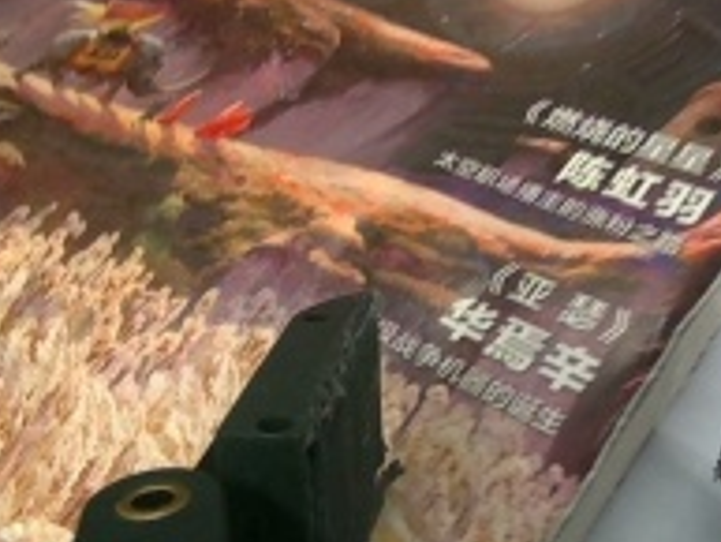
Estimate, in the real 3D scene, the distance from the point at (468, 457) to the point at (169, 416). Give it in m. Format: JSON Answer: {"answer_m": 0.045}
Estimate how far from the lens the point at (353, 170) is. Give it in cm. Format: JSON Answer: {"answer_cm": 14.5}
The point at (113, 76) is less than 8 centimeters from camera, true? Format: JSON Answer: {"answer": false}
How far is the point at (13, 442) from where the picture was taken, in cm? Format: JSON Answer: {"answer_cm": 12.8}
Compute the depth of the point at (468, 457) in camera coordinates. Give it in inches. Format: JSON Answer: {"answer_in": 4.2}
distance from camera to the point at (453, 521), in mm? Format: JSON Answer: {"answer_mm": 102}
